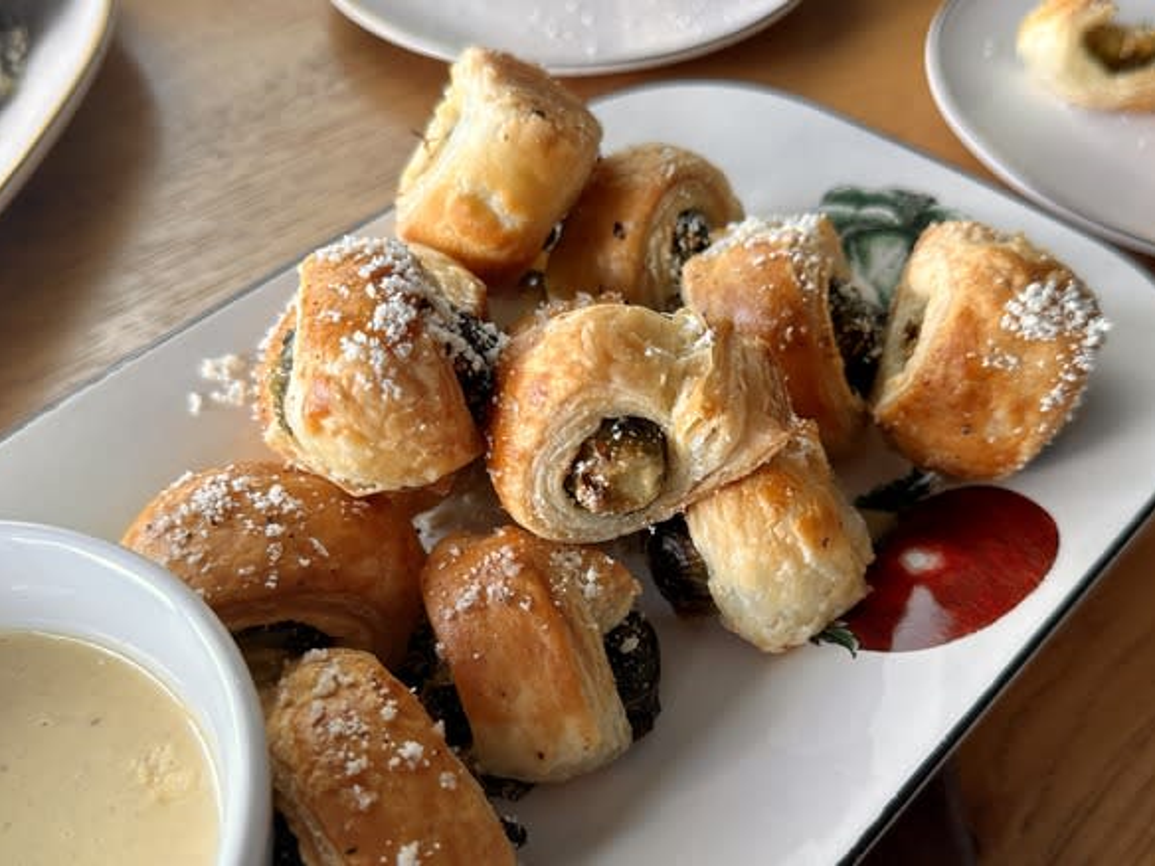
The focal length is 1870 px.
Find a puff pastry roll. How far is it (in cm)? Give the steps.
Position in the image: (625, 418)
Edges: (491, 453), (780, 382)
Size in the image = sqrt((780 - 491)**2 + (453 - 382)**2) = 298 px
True size ~ 4.7 cm
Distance = focal length * true size / size in the image = 1870 * 4.7 / 298 = 29.5 cm
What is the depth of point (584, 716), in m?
0.283
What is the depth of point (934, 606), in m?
0.305
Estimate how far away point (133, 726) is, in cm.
25.8
